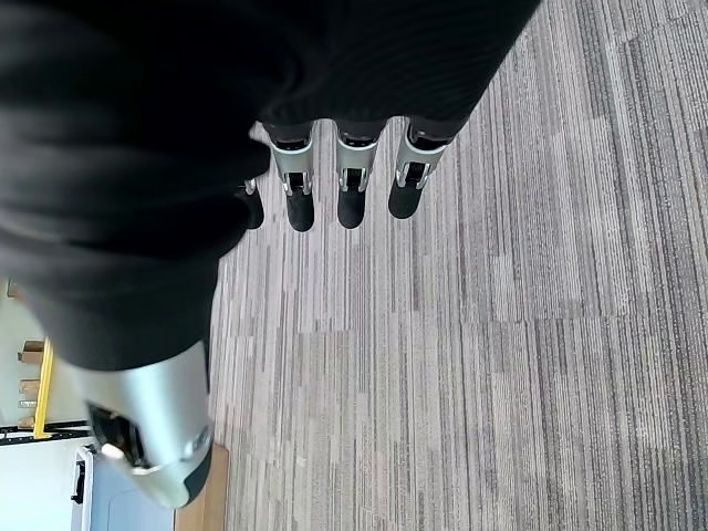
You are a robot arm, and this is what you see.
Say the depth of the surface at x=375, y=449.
It's 0.632 metres away.
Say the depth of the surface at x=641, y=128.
It's 0.392 metres away.
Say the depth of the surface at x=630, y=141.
It's 0.399 metres away.
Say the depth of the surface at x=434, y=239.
It's 0.576 metres away.
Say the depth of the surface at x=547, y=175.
It's 0.460 metres away.
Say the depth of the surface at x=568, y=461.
It's 0.412 metres away.
